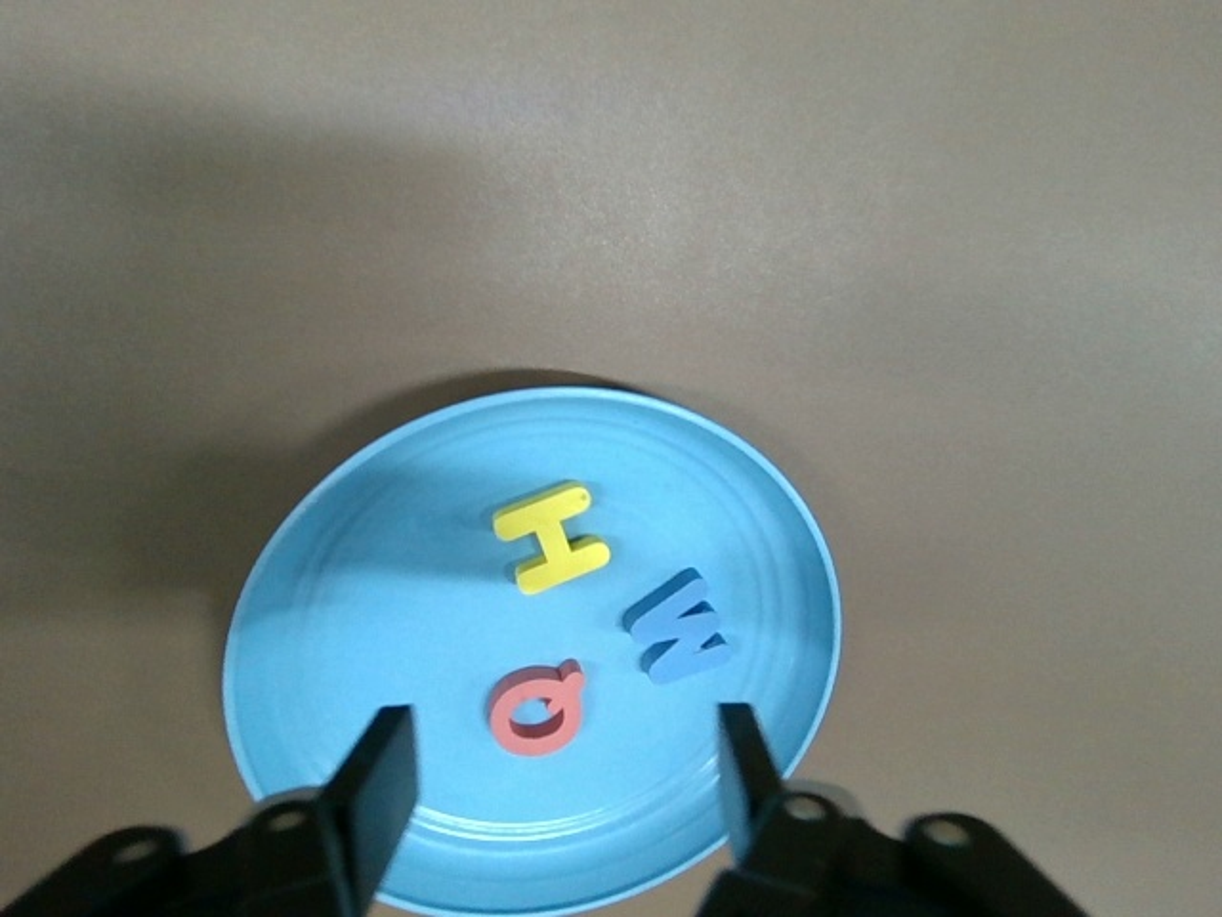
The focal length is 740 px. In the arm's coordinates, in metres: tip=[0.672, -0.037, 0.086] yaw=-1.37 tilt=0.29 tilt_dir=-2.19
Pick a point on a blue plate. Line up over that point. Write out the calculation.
Blue plate: at (379, 600)
Going straight down, the gripper lands at: (529, 569)
Error right in the picture ~ -0.049 m
Error up in the picture ~ -0.008 m
Picture right, in the arm's axes = (cos(yaw), sin(yaw)) = (cos(-1.37), sin(-1.37)) = (0.199, -0.980)
Picture up, in the arm's axes = (-sin(yaw), cos(yaw)) = (0.980, 0.199)
Move = error right * picture right + error up * picture up = -0.049 * (0.199, -0.980) + (-0.008) * (0.980, 0.199) = (-0.018, 0.046) m
Target = tip + move = (0.672, -0.037) + (-0.018, 0.046) = (0.654, 0.009) m
Length of the move = sqrt((-0.018)**2 + 0.046**2) = 0.049 m
Lined up already (within 0.02 m)? 0.049 >= 0.02, so no
